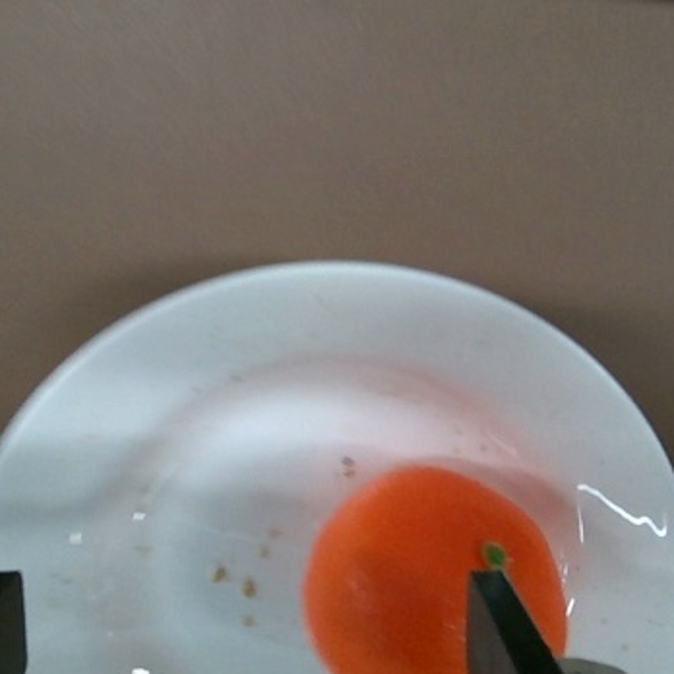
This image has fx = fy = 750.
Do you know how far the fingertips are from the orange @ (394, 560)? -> 71 mm.
